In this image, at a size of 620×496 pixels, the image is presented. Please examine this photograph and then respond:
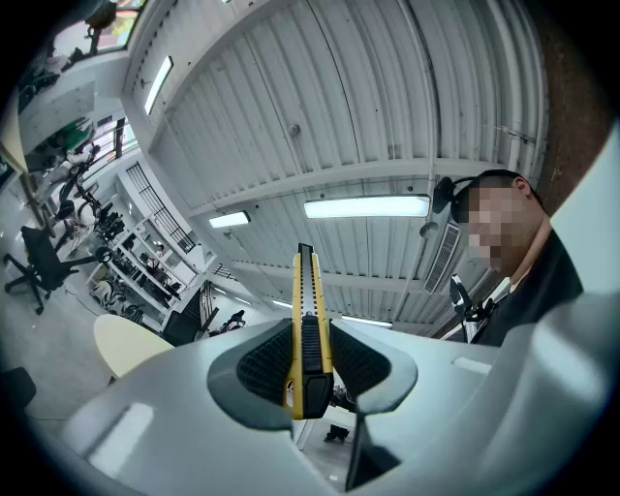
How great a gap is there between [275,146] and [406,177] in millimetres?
1478

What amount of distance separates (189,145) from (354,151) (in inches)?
106.32

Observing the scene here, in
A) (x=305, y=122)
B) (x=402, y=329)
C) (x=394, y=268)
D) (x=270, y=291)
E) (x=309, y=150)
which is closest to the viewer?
(x=305, y=122)

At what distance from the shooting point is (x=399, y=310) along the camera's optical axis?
9.932 ft

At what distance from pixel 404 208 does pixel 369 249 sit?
1.027 m

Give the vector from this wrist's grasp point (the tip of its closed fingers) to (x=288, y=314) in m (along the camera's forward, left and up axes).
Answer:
(5.823, 0.904, -2.841)

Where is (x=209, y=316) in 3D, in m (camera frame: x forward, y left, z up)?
(5.375, 4.373, -3.052)

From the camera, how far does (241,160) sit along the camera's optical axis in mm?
1763

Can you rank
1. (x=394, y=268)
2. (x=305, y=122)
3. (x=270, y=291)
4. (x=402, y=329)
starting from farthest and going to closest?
1. (x=270, y=291)
2. (x=402, y=329)
3. (x=394, y=268)
4. (x=305, y=122)

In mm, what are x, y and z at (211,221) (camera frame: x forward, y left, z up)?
(2481, 1862, 496)

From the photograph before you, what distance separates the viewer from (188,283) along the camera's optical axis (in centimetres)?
325.5

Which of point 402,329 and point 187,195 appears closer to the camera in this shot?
point 187,195

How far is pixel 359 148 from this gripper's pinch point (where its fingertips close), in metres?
1.592

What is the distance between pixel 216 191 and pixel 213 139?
98.8cm

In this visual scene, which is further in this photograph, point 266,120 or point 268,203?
point 268,203

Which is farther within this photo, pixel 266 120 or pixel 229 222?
pixel 229 222

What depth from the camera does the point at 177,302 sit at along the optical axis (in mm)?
2847

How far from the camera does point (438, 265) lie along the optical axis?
1.526 metres

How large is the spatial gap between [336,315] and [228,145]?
479.5cm

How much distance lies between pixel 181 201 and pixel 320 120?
381.7cm

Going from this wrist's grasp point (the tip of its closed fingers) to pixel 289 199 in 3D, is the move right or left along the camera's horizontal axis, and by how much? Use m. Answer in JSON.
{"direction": "left", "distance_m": 0.287}

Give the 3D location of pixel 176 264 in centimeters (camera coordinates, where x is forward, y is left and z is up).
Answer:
(723.9, 821.5, -110.6)

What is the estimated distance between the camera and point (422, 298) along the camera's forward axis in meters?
2.447

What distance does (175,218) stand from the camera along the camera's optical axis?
6.914 m

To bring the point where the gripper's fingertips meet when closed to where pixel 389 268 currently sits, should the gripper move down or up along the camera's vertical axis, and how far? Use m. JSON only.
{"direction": "down", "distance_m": 0.302}

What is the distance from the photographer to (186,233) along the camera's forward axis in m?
7.669

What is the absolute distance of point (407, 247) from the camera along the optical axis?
1.806 meters
